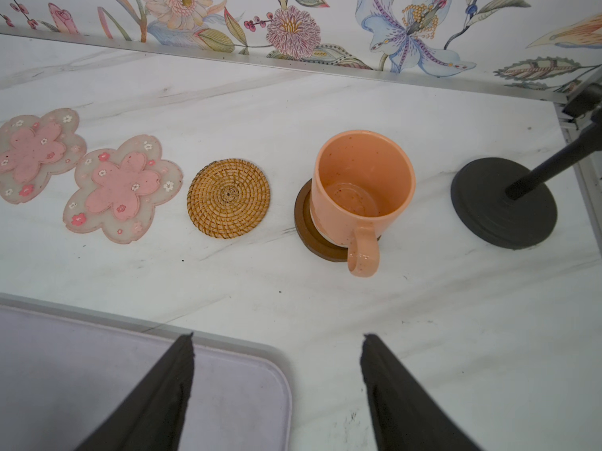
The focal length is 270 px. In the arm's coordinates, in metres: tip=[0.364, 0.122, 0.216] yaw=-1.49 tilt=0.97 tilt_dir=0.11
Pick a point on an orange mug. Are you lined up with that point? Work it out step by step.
Orange mug: at (359, 181)
Spot straight below the gripper: (284, 358)
Error right in the picture ~ 0.089 m
Error up in the picture ~ 0.173 m
Picture right, in the arm's axes = (cos(yaw), sin(yaw)) = (cos(-1.49), sin(-1.49)) = (0.081, -0.997)
Picture up, in the arm's axes = (-sin(yaw), cos(yaw)) = (0.997, 0.081)
Move = error right * picture right + error up * picture up = 0.089 * (0.081, -0.997) + 0.173 * (0.997, 0.081) = (0.180, -0.075) m
Goal = tip + move = (0.364, 0.122) + (0.180, -0.075) = (0.544, 0.047) m
Length of the move = sqrt(0.180**2 + (-0.075)**2) = 0.195 m
Lined up (within 0.02 m)? 0.195 >= 0.02, so no
